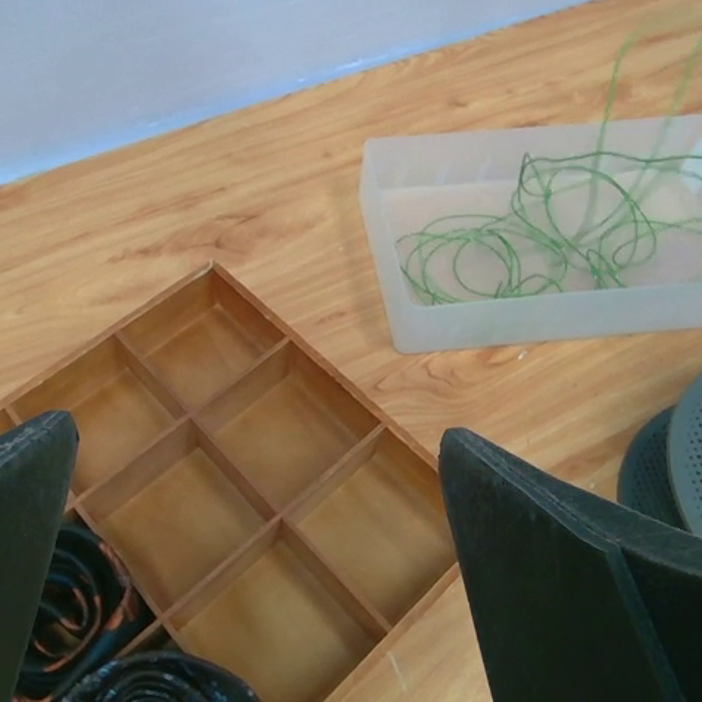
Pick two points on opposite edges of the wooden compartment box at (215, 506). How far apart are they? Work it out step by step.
Physical size ~ 25.8 cm
Opposite edges: (62, 366), (371, 649)
Size in pixels = sqrt((371 - 62)**2 + (649 - 366)**2) = 419 px
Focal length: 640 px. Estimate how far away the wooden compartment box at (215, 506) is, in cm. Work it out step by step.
Distance from the camera = focal length * physical size / size in pixels = 640 * 25.8 / 419 = 39.4 cm
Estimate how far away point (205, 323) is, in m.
0.481
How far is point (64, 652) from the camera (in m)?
0.315
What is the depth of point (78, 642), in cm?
31.6
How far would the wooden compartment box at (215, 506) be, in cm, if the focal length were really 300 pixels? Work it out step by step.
Distance from the camera = focal length * physical size / size in pixels = 300 * 25.8 / 419 = 18.5 cm
